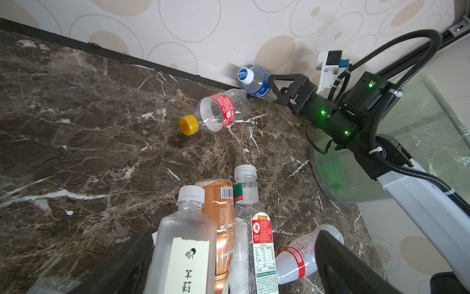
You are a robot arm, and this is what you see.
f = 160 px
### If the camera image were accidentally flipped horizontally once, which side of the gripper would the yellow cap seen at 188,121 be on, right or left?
Right

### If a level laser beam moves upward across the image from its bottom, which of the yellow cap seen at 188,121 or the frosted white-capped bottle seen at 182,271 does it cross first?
The frosted white-capped bottle

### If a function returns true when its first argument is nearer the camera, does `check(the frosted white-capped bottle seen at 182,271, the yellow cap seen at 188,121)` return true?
Yes

